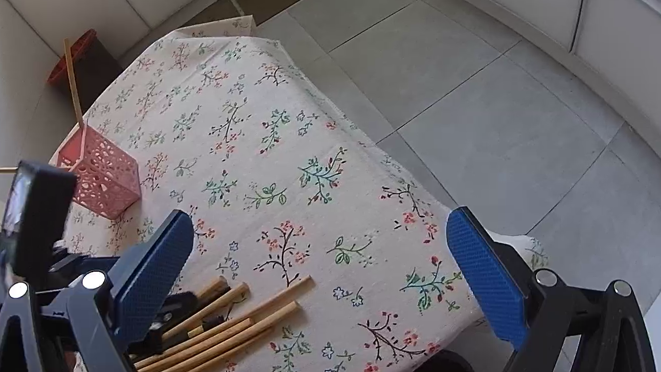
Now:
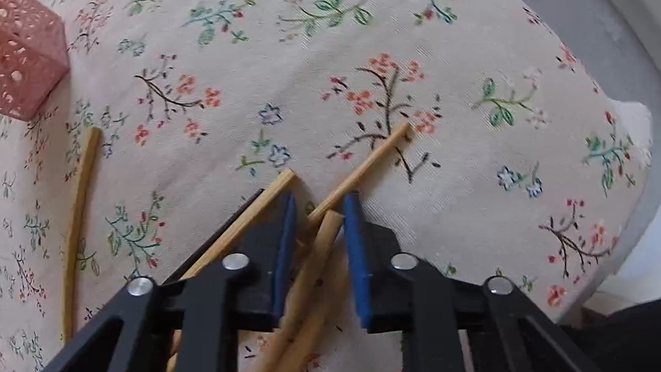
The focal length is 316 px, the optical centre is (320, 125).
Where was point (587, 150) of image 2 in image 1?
[405, 282]
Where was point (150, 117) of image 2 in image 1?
hidden
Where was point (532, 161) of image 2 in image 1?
[358, 285]
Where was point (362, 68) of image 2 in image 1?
[276, 228]
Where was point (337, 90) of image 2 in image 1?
[263, 238]
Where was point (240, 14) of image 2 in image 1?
[228, 190]
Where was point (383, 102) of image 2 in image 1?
[282, 246]
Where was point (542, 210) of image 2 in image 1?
[361, 315]
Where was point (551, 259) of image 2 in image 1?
[367, 345]
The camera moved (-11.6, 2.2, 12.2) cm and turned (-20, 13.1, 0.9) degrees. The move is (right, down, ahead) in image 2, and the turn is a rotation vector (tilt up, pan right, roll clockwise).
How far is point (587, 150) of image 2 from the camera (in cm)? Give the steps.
In image 1: (405, 282)
Lens distortion: too large to triangulate
Depth by eye ≈ 11.1 cm
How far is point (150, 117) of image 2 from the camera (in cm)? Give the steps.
In image 1: hidden, so can't triangulate
Depth by eye ≈ 15.0 cm
